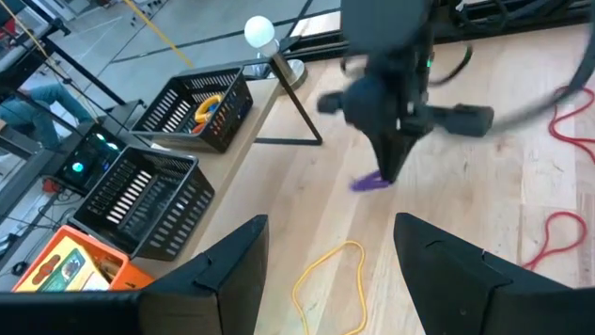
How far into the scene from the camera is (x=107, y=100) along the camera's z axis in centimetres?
332.6

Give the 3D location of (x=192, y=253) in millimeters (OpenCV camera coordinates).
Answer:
(-113, 93, 327)

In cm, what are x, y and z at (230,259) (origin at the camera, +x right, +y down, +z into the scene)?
(-1.6, 2.2, 7.1)

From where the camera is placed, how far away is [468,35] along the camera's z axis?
1.685ft

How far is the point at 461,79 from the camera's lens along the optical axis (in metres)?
0.477

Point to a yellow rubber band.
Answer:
(325, 277)

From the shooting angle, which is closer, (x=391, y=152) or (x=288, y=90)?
(x=391, y=152)

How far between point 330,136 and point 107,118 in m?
3.040

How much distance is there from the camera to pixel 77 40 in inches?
188.86

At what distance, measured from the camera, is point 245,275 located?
0.077 metres

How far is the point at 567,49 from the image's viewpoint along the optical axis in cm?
42.7

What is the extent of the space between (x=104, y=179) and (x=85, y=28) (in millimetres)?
5957

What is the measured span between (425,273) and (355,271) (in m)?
0.319

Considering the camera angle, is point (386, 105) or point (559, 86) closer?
point (386, 105)

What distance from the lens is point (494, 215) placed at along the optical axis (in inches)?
13.59

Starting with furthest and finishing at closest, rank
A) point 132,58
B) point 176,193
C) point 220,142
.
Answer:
point 132,58, point 220,142, point 176,193

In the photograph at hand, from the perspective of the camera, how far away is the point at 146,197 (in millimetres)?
412

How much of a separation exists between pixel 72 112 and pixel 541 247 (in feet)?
10.333
